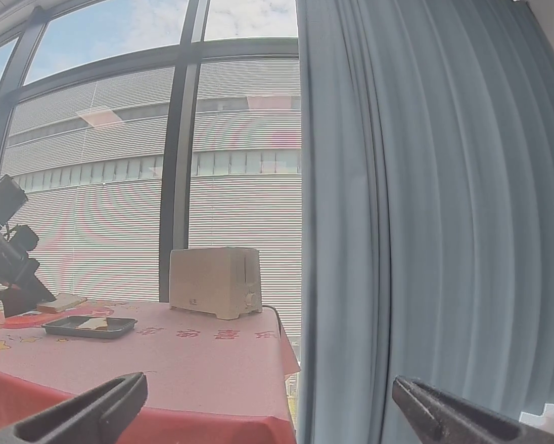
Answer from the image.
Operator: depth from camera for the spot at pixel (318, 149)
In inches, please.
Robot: 37.7 inches
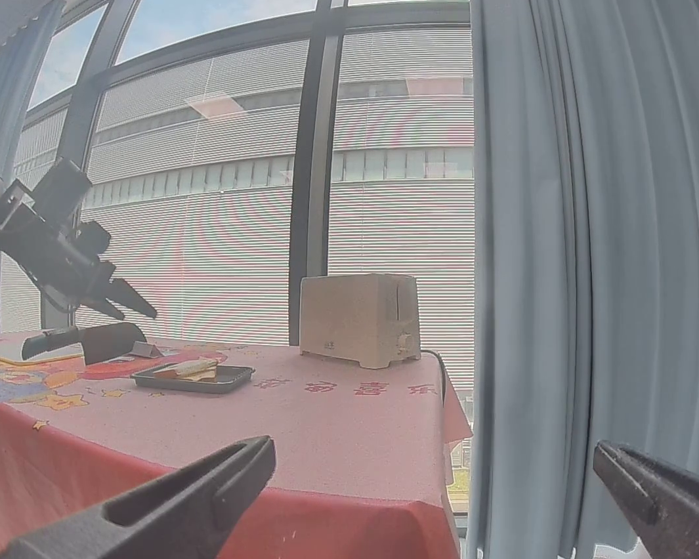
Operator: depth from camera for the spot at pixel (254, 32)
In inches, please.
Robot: 51.3 inches
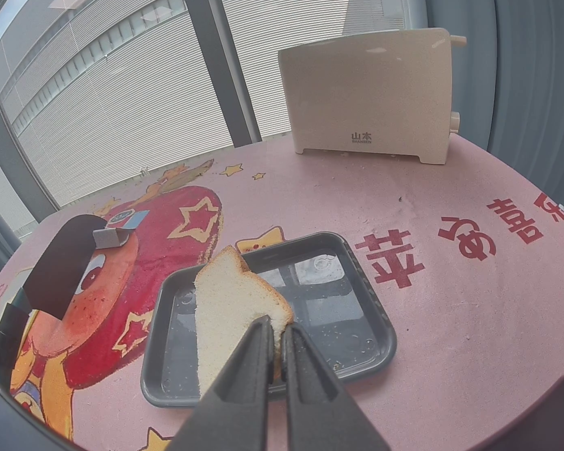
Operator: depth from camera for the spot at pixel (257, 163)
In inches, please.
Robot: 13.5 inches
